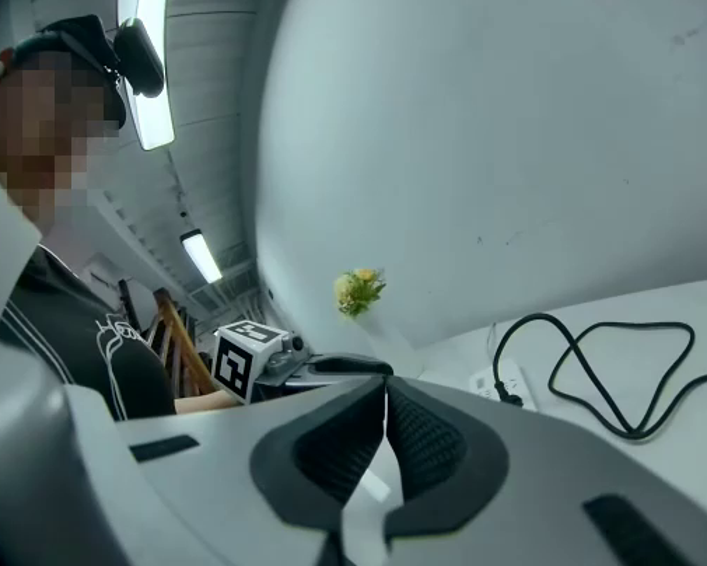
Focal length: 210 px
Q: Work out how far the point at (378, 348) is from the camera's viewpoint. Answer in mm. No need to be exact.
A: 542 mm
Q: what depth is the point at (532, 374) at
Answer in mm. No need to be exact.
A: 258 mm
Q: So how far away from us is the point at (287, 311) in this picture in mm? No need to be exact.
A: 2847 mm
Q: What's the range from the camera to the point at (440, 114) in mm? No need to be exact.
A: 360 mm
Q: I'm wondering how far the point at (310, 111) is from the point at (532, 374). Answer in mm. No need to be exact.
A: 1036 mm
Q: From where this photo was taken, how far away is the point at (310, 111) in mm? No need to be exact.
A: 681 mm
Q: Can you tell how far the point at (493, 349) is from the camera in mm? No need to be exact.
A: 401 mm
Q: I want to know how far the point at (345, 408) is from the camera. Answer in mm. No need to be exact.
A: 80 mm
